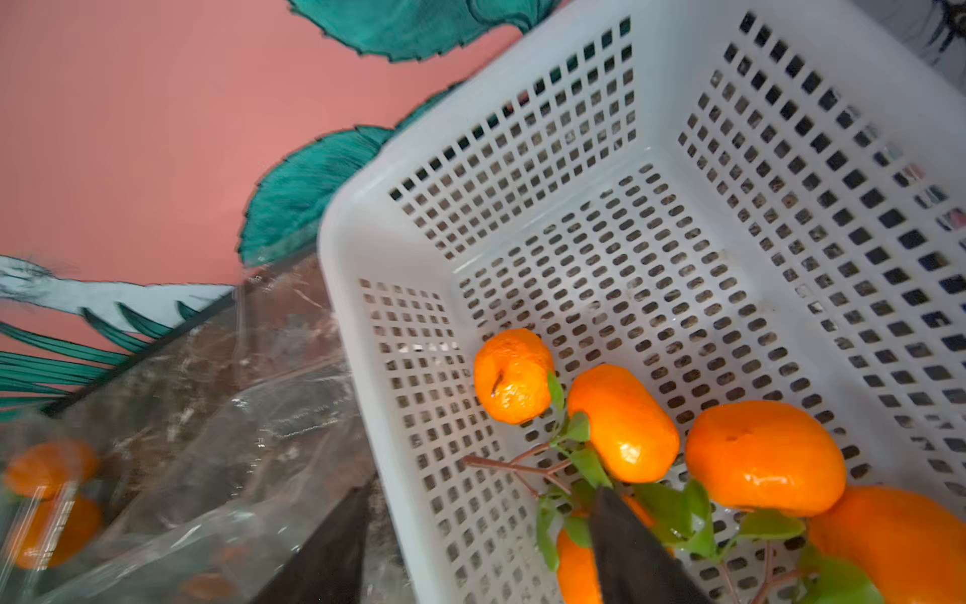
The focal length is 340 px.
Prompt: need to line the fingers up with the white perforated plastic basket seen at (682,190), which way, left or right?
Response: right

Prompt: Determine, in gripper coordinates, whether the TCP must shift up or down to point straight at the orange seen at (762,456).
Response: down

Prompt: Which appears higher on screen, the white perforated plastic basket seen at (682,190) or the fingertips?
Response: the white perforated plastic basket seen at (682,190)

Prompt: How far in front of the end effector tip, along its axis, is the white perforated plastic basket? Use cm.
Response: 18.1

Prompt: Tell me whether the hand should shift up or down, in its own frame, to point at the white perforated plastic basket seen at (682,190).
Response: up

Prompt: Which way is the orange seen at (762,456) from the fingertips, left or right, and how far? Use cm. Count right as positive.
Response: 12.6

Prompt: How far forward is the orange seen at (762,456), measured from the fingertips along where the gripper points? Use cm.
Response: 4.6

